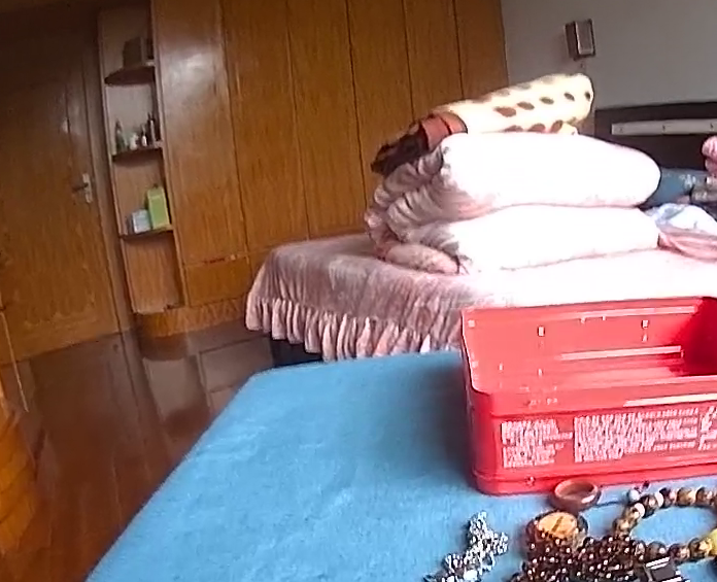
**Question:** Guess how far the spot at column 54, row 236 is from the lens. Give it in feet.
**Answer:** ~12.1 feet.

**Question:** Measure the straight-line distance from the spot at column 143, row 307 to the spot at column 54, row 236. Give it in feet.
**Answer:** ~2.6 feet.

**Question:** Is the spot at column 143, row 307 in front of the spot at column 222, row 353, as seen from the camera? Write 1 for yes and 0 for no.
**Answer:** 0

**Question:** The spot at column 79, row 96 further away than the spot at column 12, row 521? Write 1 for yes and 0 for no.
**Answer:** 1

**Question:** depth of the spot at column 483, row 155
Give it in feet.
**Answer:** ~4.4 feet.

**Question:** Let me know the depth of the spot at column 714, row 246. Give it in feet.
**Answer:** ~4.9 feet.

